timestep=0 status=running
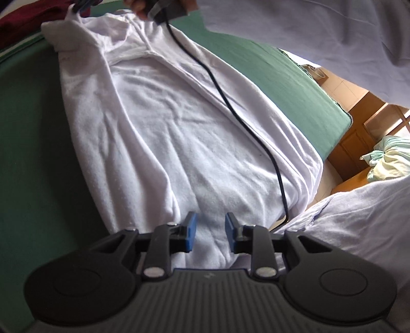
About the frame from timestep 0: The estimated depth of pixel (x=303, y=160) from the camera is twenty-five centimetres.
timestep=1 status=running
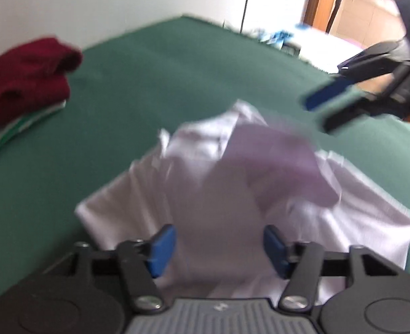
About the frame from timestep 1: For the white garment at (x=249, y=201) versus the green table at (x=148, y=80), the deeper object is the green table.
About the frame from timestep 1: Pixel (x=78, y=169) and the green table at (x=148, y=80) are twenty-one centimetres apart.
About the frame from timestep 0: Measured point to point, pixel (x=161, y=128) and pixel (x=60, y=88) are eighteen centimetres apart.
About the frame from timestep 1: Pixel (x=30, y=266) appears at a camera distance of nineteen centimetres.
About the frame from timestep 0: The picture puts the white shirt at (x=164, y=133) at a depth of twenty-one centimetres.
